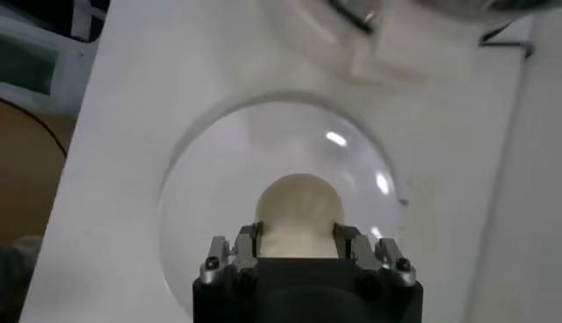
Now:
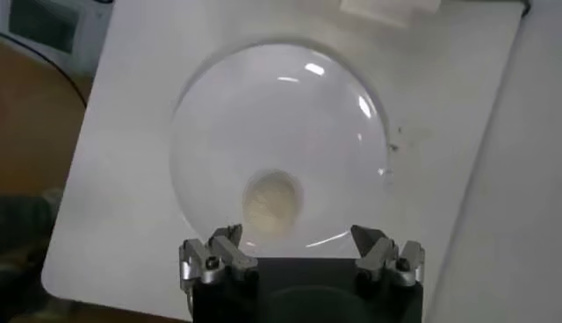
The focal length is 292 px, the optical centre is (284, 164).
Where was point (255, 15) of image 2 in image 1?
[254, 70]
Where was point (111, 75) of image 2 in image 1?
[94, 141]
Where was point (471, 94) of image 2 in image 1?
[479, 142]
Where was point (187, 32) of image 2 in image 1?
[180, 90]
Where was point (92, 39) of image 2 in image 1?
[72, 79]
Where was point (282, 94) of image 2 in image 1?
[285, 153]
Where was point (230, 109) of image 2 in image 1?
[230, 173]
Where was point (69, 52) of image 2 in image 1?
[47, 92]
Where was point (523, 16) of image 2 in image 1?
[525, 59]
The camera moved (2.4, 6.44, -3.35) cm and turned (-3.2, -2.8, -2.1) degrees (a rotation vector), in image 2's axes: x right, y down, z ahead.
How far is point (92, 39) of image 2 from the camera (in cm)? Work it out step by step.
Same point in image 1: (72, 79)
Lens distortion: small
Without the rotation = (72, 79) rotated by (3.2, 2.8, 2.1) degrees = (93, 57)
Disparity in y = 57 - 39 = 18 px
Pixels from centre = 57 - 164 = -107 px
Depth = (focal length · move down - pixels from centre · move ahead) / disparity = (292 · 6.44 - (-107) · (-3.35)) / 18 = (1880.48 - 358.45) / 18 = 1522.03 / 18 = 84.6 cm
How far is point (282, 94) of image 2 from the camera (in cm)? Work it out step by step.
Same point in image 1: (285, 153)
Lens distortion: small
Without the rotation = (285, 153) rotated by (3.2, 2.8, 2.1) degrees = (300, 137)
Disparity in y = 137 - 94 = 43 px
Pixels from centre = 137 - 164 = -27 px
Depth = (focal length · move down - pixels from centre · move ahead) / disparity = (292 · 6.44 - (-27) · (-3.35)) / 43 = (1880.48 - 90.45) / 43 = 1790.03 / 43 = 41.6 cm
